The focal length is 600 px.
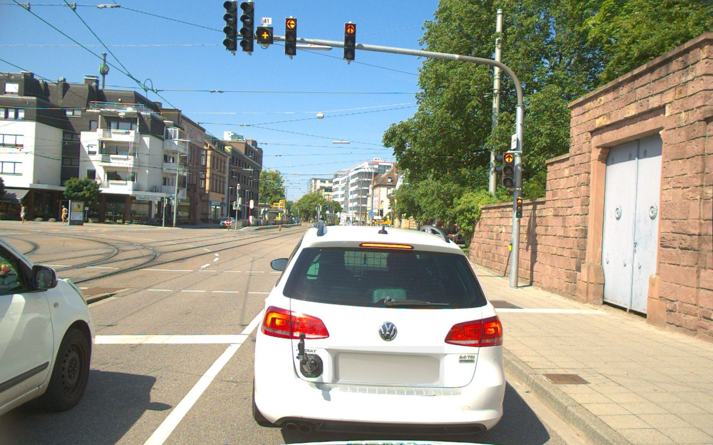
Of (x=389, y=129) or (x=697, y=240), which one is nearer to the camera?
(x=697, y=240)

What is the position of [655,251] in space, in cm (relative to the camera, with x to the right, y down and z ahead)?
(475, 50, 970)

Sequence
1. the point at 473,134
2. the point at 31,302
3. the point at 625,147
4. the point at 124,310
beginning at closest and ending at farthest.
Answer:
the point at 31,302 < the point at 124,310 < the point at 625,147 < the point at 473,134

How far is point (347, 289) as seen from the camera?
3739 mm

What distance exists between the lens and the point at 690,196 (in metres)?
8.26

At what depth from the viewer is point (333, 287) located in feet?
12.3

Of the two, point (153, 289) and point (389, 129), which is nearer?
point (153, 289)

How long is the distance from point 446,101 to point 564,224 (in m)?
11.1

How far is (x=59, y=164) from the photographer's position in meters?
69.0

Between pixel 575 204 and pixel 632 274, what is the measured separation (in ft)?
7.83

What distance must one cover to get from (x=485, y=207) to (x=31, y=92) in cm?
6458

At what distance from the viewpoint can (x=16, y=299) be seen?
3.88 metres

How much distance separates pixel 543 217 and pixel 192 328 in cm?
959

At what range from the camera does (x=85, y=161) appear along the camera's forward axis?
69.7m

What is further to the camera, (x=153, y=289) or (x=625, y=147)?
(x=153, y=289)

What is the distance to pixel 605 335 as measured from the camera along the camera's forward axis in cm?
788

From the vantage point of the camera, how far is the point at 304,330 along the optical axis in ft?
12.1

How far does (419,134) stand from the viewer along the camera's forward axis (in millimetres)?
25557

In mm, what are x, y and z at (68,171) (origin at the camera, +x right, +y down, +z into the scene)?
(-34139, -5218, 69743)

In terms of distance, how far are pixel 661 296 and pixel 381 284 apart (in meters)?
6.66

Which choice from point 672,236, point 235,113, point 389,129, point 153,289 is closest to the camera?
point 672,236

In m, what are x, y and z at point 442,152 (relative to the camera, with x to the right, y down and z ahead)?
(3.57, -2.83, 26.71)

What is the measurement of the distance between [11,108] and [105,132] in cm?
937
